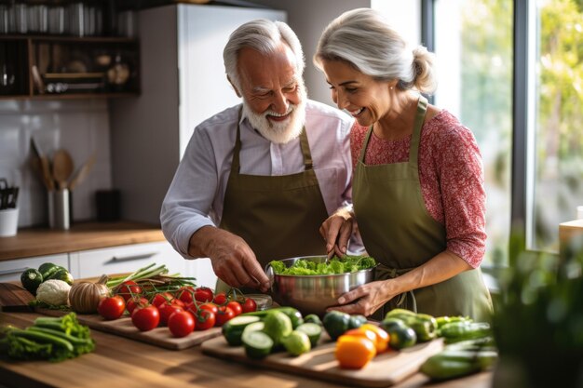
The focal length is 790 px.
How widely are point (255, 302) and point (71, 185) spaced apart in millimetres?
2597

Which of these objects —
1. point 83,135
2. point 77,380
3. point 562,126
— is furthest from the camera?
point 83,135

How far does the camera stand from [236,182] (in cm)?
288

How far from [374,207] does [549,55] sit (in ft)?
6.26

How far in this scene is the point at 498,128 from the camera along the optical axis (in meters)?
4.28

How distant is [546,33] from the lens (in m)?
4.00

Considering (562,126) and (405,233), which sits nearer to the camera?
(405,233)

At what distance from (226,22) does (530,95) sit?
170 centimetres

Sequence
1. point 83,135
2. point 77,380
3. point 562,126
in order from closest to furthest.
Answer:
point 77,380 < point 562,126 < point 83,135

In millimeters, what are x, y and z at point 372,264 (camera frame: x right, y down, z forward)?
(248, 216, 2404)

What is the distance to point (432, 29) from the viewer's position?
14.8 ft

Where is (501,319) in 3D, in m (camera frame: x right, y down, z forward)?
(0.33, 0.20, 1.25)

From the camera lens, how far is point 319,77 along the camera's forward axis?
4609 millimetres

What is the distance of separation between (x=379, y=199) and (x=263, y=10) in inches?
93.4

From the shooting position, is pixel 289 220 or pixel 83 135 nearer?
pixel 289 220

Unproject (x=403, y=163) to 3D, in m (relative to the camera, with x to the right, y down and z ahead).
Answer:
(0.36, -0.10, 2.52)

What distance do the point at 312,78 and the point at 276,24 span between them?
1.95 metres

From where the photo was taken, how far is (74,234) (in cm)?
428

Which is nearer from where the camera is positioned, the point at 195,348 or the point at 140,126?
the point at 195,348

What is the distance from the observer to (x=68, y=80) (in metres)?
4.48

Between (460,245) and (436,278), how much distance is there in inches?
5.0

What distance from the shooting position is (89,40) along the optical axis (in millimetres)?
4496

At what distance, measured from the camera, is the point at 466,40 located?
4398 millimetres
